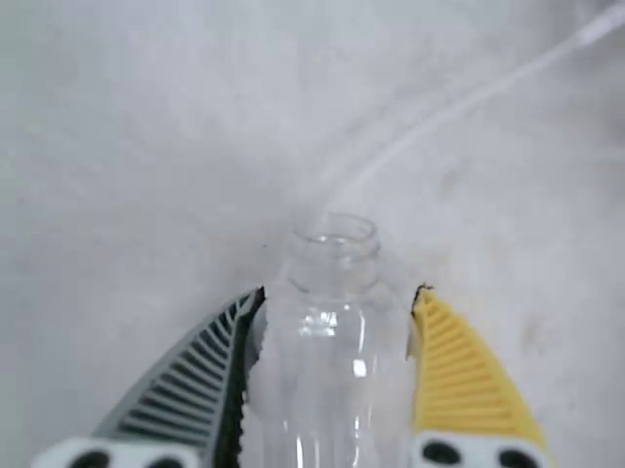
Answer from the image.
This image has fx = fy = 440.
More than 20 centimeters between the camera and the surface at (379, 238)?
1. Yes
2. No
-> 2. No
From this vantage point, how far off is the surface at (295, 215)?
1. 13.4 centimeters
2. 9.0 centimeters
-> 1. 13.4 centimeters
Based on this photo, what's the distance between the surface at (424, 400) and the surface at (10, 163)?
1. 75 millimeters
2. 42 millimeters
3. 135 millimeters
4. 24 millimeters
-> 3. 135 millimeters
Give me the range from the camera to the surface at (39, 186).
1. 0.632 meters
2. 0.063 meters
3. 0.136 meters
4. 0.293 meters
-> 3. 0.136 meters
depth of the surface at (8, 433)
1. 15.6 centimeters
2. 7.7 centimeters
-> 1. 15.6 centimeters
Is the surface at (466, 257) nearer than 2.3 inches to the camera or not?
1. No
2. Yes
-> 1. No
